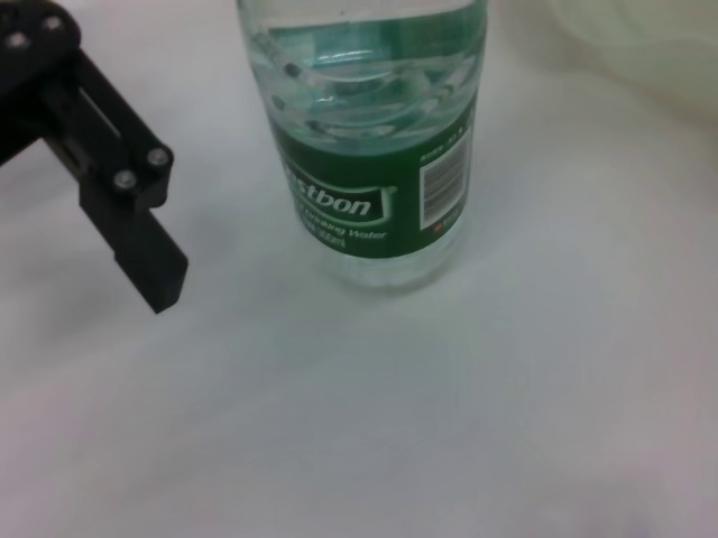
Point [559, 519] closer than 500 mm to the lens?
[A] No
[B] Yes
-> [B]
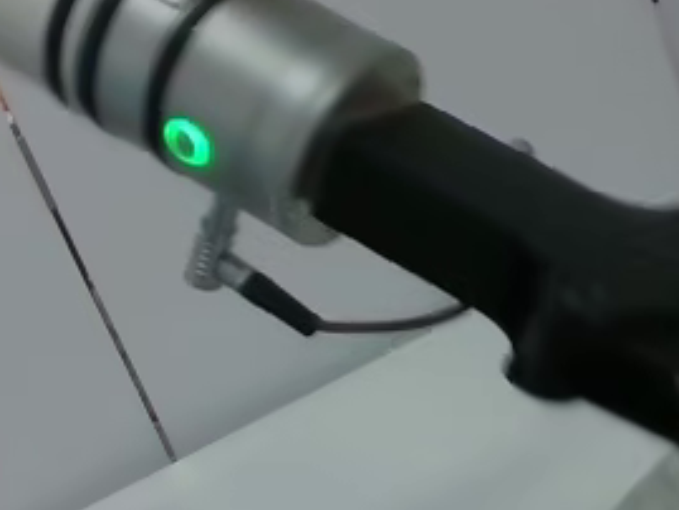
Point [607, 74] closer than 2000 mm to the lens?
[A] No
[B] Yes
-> [B]
